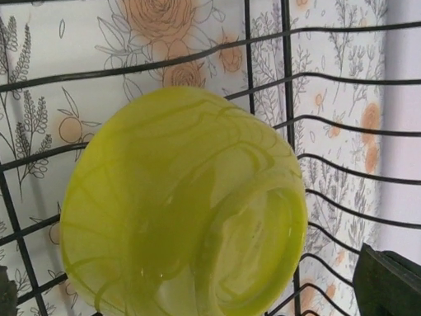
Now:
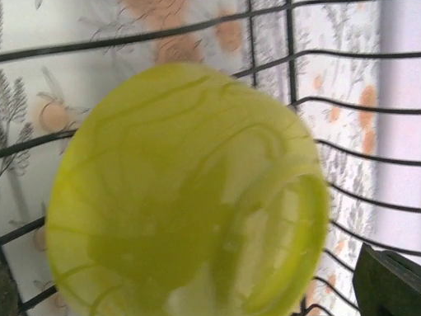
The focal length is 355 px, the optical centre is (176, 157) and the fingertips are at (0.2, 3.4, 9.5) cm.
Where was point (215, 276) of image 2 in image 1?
[196, 270]
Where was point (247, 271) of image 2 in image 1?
[228, 267]
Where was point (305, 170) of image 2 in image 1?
[285, 183]
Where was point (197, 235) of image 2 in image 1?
[183, 234]
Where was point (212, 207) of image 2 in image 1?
[198, 211]
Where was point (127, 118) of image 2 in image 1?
[131, 134]
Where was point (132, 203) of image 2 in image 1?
[131, 205]
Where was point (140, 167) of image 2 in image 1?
[139, 177]
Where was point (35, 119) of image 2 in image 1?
[54, 131]
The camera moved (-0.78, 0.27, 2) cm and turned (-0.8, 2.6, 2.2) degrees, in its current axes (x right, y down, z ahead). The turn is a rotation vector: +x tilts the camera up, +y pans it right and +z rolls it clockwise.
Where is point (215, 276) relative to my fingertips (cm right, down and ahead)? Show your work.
In image 1: (196, 270)
Lens distortion: small
Corrected for the turn = (196, 270) rotated by (0.8, -2.6, -2.2) degrees = (184, 264)
Parallax in x = 184 - 215 = -31 px
Pixels from centre = 184 - 176 = 8 px
Depth = (focal length × move right - pixels from centre × move ahead) / parallax = (355 × (-0.78) - 8 × 2) / (-31) = (-276.9 - 16) / (-31) = -292.9 / (-31) = 9.4 cm
Right of the camera = (x - centre x) × depth / focal length = (215 - 176) × 9.4 / 355 = 1.0 cm
Down from the camera = (y - centre y) × depth / focal length = (276 - 157) × 9.4 / 355 = 3.2 cm
From the fingertips = (right, down, depth) - fingertips = (1.0, 3.2, 9.4) - (0.2, 3.4, 9.5) = (0.8, -0.2, -0.1) cm
Would the fingertips close on that exact spot? yes
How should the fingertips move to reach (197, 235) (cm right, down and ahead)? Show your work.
In image 1: (183, 234)
Lens distortion: small
Corrected for the turn = (183, 234) rotated by (0.8, -2.6, -2.2) degrees = (170, 229)
Parallax in x = 170 - 197 = -27 px
Pixels from centre = 170 - 176 = -6 px
Depth = (focal length × move right - pixels from centre × move ahead) / parallax = (355 × (-0.78) - (-6) × 2) / (-27) = (-276.9 - (-12)) / (-27) = -264.9 / (-27) = 9.8 cm
Right of the camera = (x - centre x) × depth / focal length = (197 - 176) × 9.8 / 355 = 0.6 cm
Down from the camera = (y - centre y) × depth / focal length = (235 - 157) × 9.8 / 355 = 2.2 cm
From the fingertips = (right, down, depth) - fingertips = (0.6, 2.2, 9.8) - (0.2, 3.4, 9.5) = (0.4, -1.2, 0.3) cm
Would the fingertips close on that exact spot? maybe
